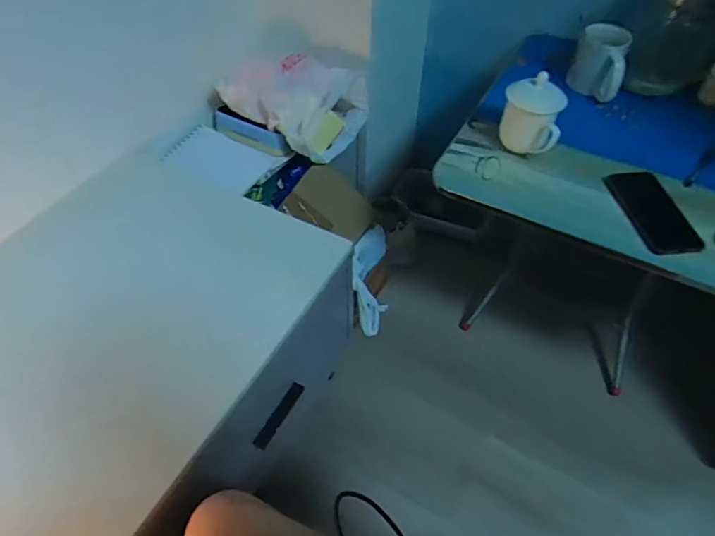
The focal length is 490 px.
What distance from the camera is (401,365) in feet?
3.90

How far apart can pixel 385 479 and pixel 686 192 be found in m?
0.76

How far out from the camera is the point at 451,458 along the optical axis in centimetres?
102.5

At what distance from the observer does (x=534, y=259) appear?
1.11 metres

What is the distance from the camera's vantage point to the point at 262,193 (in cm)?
101.4

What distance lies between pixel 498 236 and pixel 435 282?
24.1 cm

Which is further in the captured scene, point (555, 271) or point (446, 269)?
point (446, 269)

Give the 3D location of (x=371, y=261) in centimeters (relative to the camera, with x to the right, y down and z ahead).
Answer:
(3.2, -1.5, 109.2)

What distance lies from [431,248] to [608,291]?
0.44 meters

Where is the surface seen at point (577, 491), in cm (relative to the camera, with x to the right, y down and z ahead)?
(45.3, 45.9, 100.1)

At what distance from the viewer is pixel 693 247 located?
2.326ft

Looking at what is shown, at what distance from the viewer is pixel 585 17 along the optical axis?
2.936ft

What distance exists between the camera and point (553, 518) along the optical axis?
3.137 feet

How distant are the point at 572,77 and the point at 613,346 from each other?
2.046 ft

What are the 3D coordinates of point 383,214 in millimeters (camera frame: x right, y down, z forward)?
(71, -147, 1342)

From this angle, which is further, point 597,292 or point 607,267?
point 597,292

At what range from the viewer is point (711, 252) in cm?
71.1

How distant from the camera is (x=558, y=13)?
1007 mm

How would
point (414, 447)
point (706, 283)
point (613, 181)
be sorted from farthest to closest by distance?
point (414, 447), point (613, 181), point (706, 283)

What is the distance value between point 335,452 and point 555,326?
2.066ft

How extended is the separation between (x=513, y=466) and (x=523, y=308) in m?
0.40

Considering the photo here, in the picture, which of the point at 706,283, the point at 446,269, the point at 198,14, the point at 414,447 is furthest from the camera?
the point at 446,269

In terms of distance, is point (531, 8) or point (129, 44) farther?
point (531, 8)
